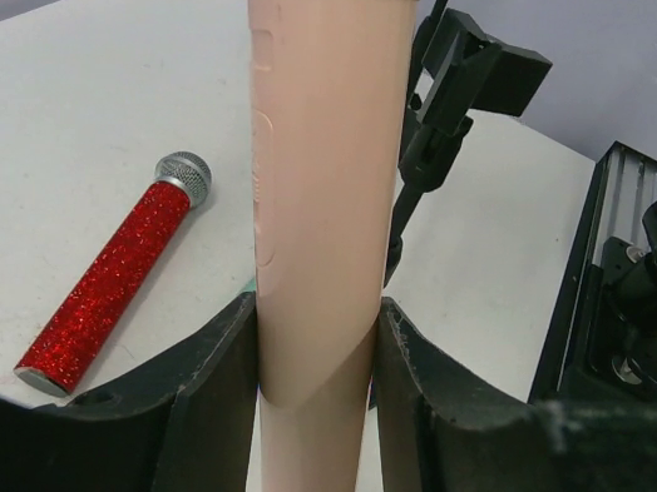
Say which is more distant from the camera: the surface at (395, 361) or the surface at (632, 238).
The surface at (632, 238) is the farther one.
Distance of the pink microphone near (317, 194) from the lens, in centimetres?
Estimated at 10 cm.
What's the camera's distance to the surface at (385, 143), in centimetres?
Looks like 10 cm.
